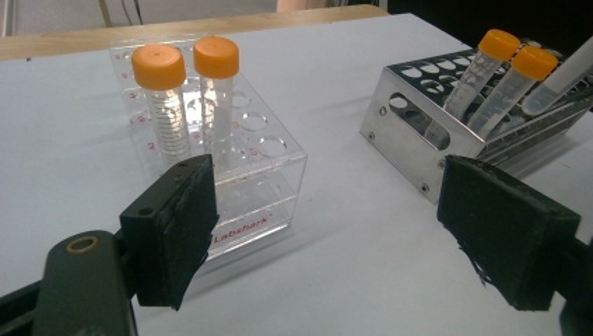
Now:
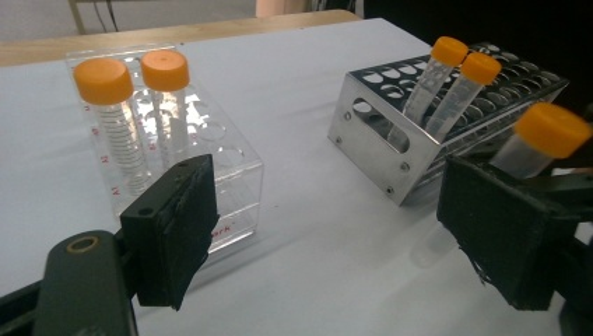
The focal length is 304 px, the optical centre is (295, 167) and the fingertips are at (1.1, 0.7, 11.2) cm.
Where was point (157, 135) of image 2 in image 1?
[201, 123]
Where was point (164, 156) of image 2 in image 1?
[207, 144]
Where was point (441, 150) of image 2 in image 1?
[484, 148]
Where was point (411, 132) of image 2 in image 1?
[453, 128]
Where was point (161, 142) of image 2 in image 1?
[204, 130]
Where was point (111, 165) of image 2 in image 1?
[156, 152]
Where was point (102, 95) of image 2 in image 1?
[158, 80]
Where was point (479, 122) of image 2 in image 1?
[523, 120]
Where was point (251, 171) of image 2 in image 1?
[294, 162]
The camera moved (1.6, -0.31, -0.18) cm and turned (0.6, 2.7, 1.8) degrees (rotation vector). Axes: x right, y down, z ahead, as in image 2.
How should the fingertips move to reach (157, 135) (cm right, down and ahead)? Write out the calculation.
In image 1: (201, 123)
Lens distortion: small
Corrected for the turn = (201, 123) rotated by (-0.6, -2.7, -1.8) degrees = (184, 129)
Parallax in x = 184 − 157 = 27 px
Pixels from centre = 184 − 295 = -111 px
Depth = (focal length × move right − pixels from centre × move ahead) / parallax = (304 × 1.6 − (-111) × (-0.18)) / 27 = (486.4 − 19.98) / 27 = 466.42 / 27 = 17.3 cm
Right of the camera = (x − centre x) × depth / focal length = (157 − 295) × 17.3 / 304 = -7.9 cm
Down from the camera = (y − centre y) × depth / focal length = (135 − 167) × 17.3 / 304 = -1.8 cm
From the fingertips = (right, down, depth) − fingertips = (-7.9, -1.8, 17.3) − (1.1, 0.7, 11.2) = (-9.0, -2.5, 6.1) cm
Between the fingers? no
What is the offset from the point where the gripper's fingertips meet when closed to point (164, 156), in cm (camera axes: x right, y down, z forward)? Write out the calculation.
In image 1: (207, 144)
Lens distortion: small
Corrected for the turn = (207, 144) rotated by (-0.6, -2.7, -1.8) degrees = (191, 150)
Parallax in x = 191 − 164 = 27 px
Pixels from centre = 191 − 295 = -104 px
Depth = (focal length × move right − pixels from centre × move ahead) / parallax = (304 × 1.6 − (-104) × (-0.18)) / 27 = (486.4 − 18.72) / 27 = 467.68 / 27 = 17.3 cm
Right of the camera = (x − centre x) × depth / focal length = (164 − 295) × 17.3 / 304 = -7.5 cm
Down from the camera = (y − centre y) × depth / focal length = (156 − 167) × 17.3 / 304 = -0.6 cm
From the fingertips = (right, down, depth) − fingertips = (-7.5, -0.6, 17.3) − (1.1, 0.7, 11.2) = (-8.6, -1.3, 6.1) cm
Between the fingers? no
